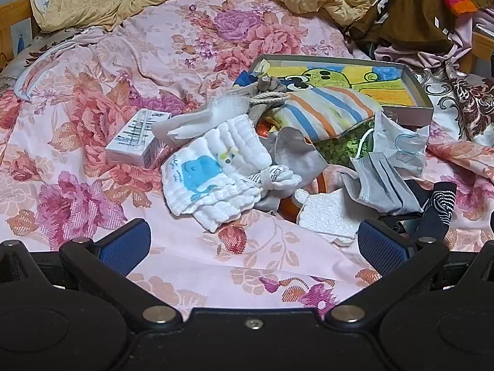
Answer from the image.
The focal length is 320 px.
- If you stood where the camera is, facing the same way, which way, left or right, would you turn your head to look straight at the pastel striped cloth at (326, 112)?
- right
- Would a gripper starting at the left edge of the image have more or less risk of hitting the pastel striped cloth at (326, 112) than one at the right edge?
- less
